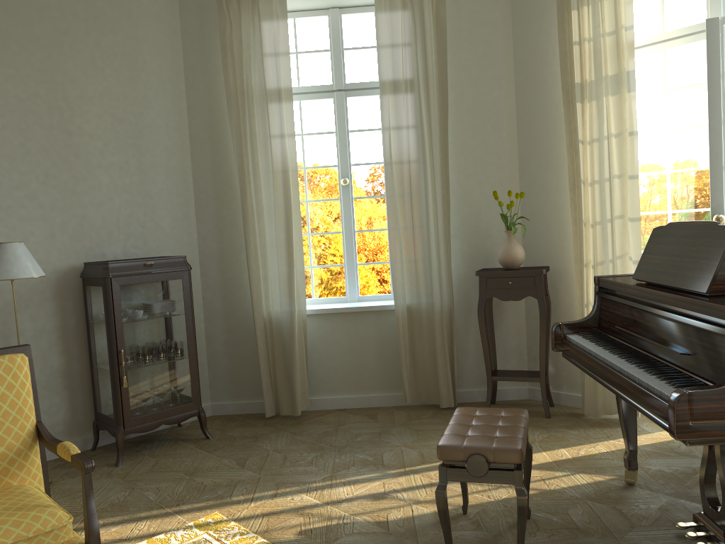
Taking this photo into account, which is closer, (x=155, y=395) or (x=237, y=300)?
(x=155, y=395)

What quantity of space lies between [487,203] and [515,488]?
2.96 m

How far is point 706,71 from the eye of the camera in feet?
13.2

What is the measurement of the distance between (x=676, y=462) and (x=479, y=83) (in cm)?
312

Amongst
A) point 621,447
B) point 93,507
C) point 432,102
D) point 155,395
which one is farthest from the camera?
point 432,102

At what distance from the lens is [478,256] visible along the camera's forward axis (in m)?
5.18

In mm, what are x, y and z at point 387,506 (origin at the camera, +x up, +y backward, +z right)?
(-1261, -3383, 135)

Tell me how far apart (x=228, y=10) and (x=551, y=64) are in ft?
8.40

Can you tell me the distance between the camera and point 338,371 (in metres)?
5.29

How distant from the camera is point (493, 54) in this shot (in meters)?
5.07

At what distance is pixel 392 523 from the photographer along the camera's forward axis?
3.19 m

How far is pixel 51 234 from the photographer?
448 cm

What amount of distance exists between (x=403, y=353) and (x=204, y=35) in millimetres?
3049

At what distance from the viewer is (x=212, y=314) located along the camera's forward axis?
5.30 metres

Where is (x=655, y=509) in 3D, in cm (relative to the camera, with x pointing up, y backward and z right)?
(-119, -315, 147)

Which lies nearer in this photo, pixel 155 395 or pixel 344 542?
pixel 344 542

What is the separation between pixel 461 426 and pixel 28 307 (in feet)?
10.5

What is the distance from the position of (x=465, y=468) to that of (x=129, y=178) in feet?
11.5

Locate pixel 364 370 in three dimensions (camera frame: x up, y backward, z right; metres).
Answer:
(-0.82, -5.28, 0.01)

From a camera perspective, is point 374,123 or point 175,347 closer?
point 175,347

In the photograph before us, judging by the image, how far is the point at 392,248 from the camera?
16.5ft

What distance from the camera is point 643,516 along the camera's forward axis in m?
3.08

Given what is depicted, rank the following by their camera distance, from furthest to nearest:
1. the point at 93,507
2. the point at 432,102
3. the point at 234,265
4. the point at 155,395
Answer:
the point at 234,265 > the point at 432,102 > the point at 155,395 > the point at 93,507
